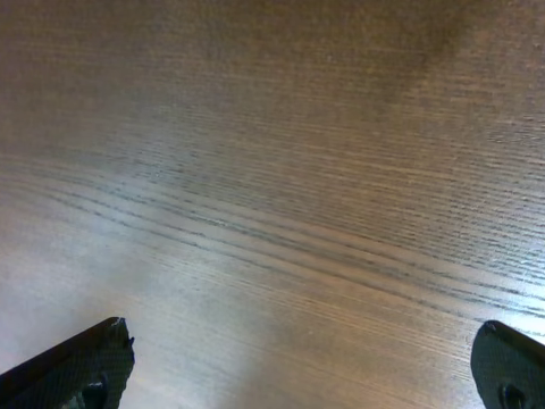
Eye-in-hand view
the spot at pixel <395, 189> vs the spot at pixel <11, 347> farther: the spot at pixel <11, 347>
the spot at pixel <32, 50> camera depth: 23cm
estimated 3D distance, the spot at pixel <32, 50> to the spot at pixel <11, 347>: 37cm
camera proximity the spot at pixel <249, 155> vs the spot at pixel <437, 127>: the spot at pixel <437, 127>
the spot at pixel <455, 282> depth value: 16cm
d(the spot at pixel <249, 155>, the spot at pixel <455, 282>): 12cm
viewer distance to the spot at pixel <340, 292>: 20cm
